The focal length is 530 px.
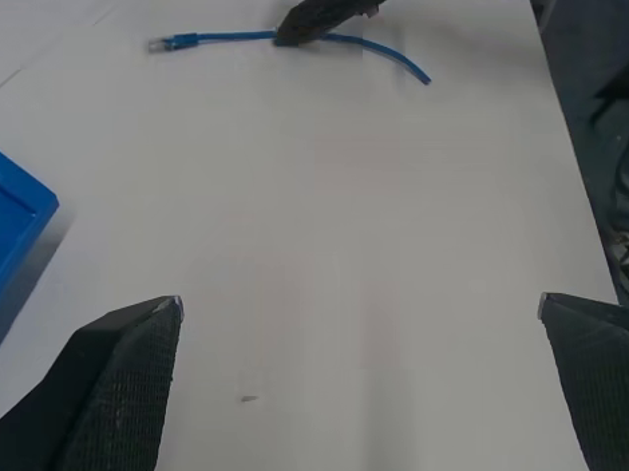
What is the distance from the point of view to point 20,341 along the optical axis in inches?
8.48

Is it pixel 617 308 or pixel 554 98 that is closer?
pixel 617 308

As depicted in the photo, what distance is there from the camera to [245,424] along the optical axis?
0.196 metres

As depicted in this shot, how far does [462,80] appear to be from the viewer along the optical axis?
0.401 m

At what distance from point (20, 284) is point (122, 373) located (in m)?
0.195

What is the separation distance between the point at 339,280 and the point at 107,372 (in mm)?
187

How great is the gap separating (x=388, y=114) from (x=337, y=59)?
84mm

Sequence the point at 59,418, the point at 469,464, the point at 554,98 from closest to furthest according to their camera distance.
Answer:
1. the point at 59,418
2. the point at 469,464
3. the point at 554,98

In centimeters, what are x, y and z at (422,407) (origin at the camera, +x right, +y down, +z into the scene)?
(4.3, 6.9, 20.7)

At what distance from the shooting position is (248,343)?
0.221 meters

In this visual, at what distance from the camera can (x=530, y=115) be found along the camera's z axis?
1.218ft

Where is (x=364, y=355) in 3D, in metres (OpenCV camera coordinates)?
(0.022, 0.052, 0.224)

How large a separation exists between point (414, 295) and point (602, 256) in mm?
111

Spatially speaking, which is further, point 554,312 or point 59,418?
point 554,312

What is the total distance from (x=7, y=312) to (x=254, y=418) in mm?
119

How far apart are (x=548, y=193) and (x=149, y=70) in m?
0.290

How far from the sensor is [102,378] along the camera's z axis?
6.8cm

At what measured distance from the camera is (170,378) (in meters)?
0.097

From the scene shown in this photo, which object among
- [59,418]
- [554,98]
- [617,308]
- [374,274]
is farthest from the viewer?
[554,98]

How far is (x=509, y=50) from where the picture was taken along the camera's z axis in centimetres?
44.0

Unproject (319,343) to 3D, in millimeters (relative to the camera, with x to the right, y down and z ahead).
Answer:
(2, 47, 226)

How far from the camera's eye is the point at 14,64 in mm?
401

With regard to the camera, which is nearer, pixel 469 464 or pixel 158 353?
pixel 158 353
